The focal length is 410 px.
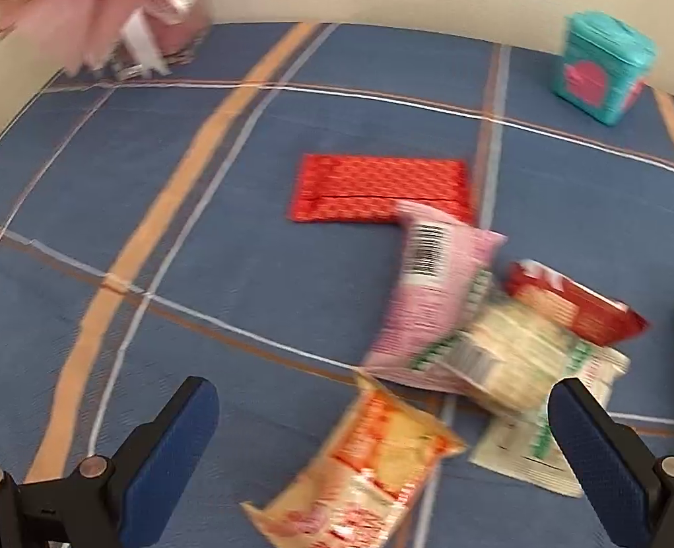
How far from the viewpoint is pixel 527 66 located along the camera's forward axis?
348mm

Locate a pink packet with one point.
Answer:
(432, 302)

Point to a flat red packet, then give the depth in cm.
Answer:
(383, 188), 26.6 cm

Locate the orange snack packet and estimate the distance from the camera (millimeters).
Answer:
(360, 480), 156 millimeters

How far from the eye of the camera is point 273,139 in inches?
12.33

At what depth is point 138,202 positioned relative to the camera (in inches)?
11.72

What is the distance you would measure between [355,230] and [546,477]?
18.8cm

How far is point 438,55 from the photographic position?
361 mm

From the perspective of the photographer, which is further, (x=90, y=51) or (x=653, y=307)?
(x=90, y=51)

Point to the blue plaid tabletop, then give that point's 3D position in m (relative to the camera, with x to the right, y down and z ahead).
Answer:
[132,223], at (-0.161, -0.038, 0.287)

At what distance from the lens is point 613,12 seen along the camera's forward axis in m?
0.310

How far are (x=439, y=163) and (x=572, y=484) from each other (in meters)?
0.223

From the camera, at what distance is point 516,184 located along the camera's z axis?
0.266 metres

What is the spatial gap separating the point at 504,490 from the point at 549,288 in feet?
0.356

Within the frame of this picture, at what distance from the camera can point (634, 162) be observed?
10.61 inches

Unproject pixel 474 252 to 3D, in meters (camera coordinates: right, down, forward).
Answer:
(0.073, -0.011, 0.207)

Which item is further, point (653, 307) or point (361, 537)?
point (653, 307)

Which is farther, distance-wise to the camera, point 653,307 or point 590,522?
point 653,307

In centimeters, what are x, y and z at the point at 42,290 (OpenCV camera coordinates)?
(-24.0, 1.4, 26.4)

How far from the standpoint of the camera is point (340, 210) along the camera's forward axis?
264 millimetres

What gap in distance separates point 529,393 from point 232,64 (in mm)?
414

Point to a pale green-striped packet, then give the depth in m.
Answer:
[515,352], 0.169 m
